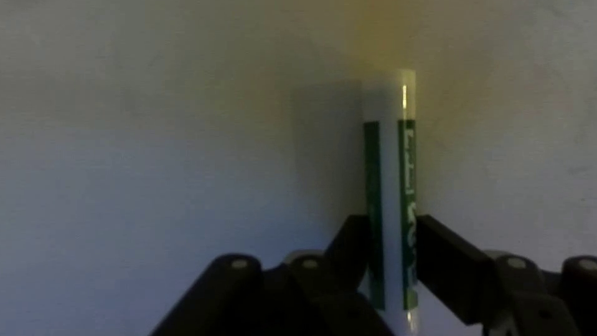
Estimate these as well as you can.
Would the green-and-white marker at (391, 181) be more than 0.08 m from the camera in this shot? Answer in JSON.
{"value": true}
